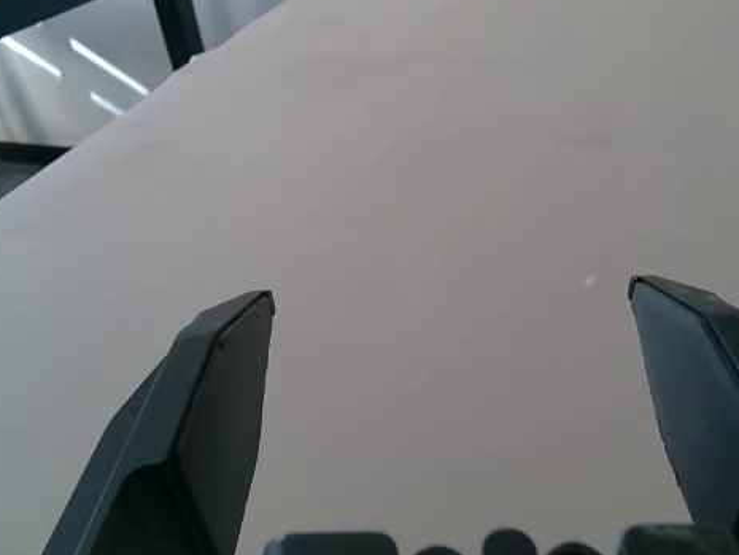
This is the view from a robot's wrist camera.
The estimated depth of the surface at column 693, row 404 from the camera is 9.1 centimeters.
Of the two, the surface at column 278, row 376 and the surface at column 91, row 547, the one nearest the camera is the surface at column 91, row 547.
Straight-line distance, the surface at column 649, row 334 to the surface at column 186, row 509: 7.9 centimeters.
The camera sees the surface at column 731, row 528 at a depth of 7.7 centimeters.
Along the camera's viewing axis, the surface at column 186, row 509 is 8.1 centimeters out.
